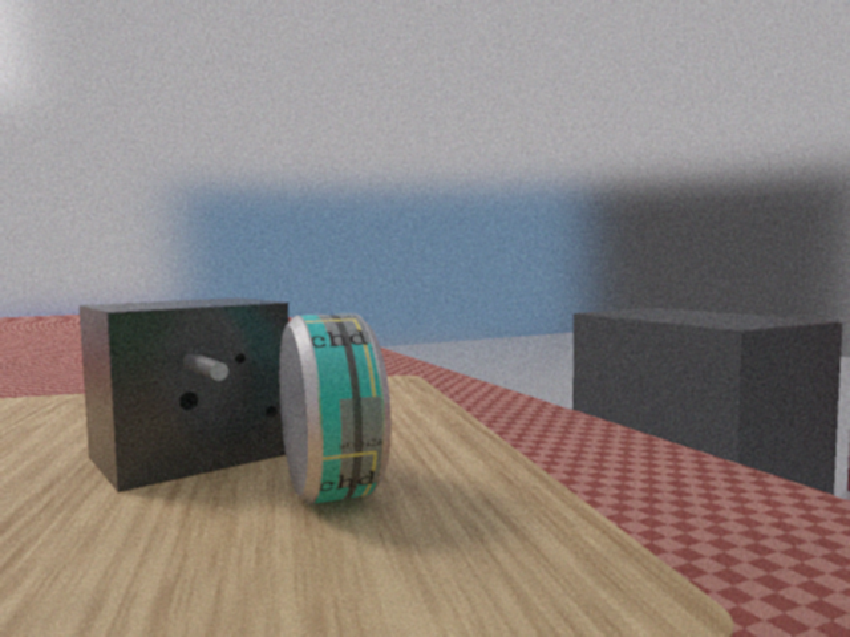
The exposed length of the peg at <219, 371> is 4.0 cm.
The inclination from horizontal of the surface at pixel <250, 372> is 90°.
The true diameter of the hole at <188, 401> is 1.0 cm.
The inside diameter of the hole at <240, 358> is 0.6 cm.
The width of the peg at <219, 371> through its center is 0.8 cm.
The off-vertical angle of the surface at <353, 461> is 20°.
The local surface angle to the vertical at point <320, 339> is 55°.
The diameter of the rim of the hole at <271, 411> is 0.7 cm.
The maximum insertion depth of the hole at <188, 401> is 1.3 cm.
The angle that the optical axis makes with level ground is 5°.
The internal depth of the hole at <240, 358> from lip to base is 0.7 cm.
